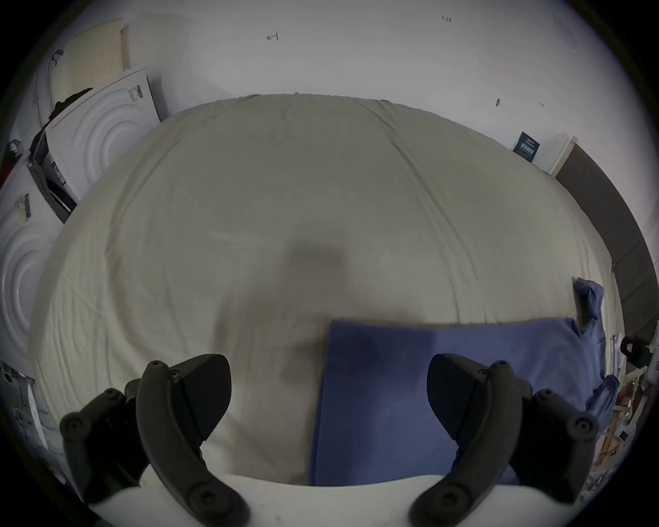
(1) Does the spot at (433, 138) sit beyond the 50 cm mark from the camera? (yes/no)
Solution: No
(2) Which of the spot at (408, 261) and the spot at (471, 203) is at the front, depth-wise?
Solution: The spot at (408, 261)
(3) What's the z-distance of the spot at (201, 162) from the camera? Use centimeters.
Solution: 23.5 cm
